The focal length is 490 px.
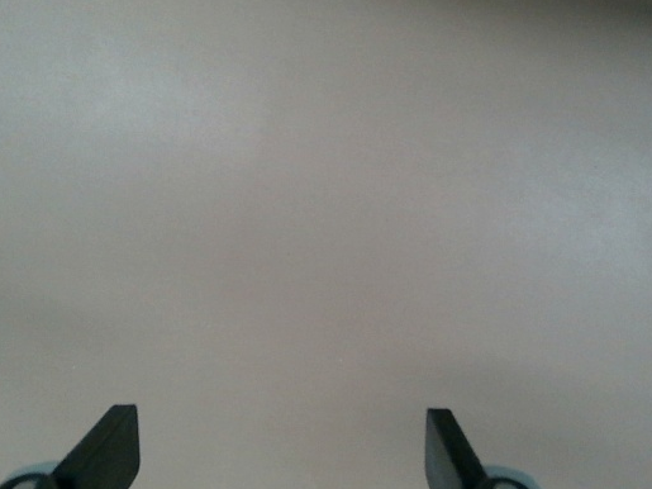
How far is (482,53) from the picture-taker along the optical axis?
55.0 cm

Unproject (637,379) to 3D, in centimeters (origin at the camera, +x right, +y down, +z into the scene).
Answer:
(36.3, 15.7, 57.3)

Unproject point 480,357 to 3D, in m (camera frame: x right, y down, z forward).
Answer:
(0.179, 0.132, 0.571)

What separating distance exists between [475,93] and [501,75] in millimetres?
36

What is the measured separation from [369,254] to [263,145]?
0.173 meters

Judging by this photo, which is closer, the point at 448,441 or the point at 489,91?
the point at 448,441

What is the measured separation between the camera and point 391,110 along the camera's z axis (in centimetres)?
55.4

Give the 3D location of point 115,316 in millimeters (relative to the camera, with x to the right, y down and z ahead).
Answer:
(-246, 84, 569)

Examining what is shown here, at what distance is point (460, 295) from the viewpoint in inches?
22.32

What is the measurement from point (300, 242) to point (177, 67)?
0.797ft

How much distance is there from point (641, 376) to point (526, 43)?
40.7 centimetres

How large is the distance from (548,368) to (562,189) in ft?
0.680

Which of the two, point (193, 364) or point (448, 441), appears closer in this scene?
point (448, 441)

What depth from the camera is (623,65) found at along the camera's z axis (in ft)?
1.808

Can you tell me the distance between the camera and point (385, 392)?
57.4 centimetres

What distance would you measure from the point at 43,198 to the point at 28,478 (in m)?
0.525

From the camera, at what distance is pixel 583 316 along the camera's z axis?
0.568 meters

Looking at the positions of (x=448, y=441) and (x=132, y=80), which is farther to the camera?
(x=132, y=80)

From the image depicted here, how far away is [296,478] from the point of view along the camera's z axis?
580mm

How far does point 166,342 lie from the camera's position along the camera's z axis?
0.571m

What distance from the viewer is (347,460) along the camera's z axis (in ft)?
1.898
